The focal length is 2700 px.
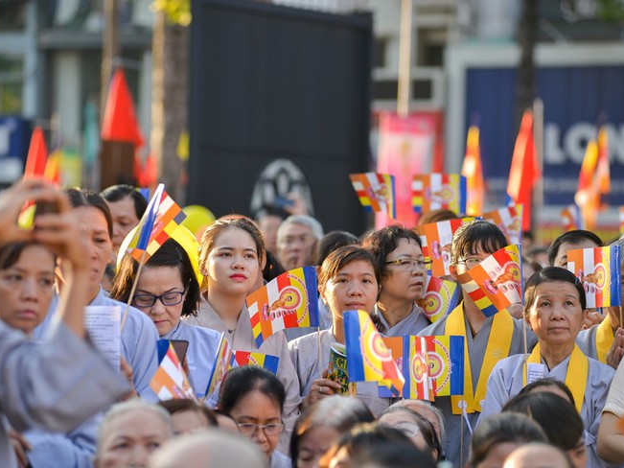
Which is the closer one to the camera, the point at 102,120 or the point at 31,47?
the point at 102,120

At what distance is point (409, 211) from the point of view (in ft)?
67.4

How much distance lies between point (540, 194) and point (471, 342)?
21.6 meters

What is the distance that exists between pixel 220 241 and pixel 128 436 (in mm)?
4556

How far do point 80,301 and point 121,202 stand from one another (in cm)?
778

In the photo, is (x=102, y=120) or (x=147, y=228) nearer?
(x=147, y=228)

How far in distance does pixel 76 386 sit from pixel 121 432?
2.97ft

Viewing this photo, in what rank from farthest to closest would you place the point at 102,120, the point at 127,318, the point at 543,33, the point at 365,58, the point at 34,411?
the point at 543,33 > the point at 102,120 > the point at 365,58 > the point at 127,318 > the point at 34,411

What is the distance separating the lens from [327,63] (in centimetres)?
2292

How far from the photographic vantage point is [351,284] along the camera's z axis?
11945 mm

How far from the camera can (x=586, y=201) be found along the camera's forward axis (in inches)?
1182

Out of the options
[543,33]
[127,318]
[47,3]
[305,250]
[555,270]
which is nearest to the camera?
[127,318]

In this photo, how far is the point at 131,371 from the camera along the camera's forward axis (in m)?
9.28

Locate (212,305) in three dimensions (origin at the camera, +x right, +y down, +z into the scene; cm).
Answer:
(-46, 33, 1235)

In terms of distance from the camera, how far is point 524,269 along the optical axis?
46.9 ft

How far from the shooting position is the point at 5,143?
64911mm

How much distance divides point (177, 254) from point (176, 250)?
8 cm

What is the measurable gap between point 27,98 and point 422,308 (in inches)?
2368

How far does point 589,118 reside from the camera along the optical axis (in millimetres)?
51788

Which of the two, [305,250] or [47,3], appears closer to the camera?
[305,250]

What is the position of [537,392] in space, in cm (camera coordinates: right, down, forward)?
(77, 54, 920)

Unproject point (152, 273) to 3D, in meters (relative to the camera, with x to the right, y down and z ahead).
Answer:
(-0.66, 0.16, 11.14)

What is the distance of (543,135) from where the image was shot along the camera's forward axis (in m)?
51.9
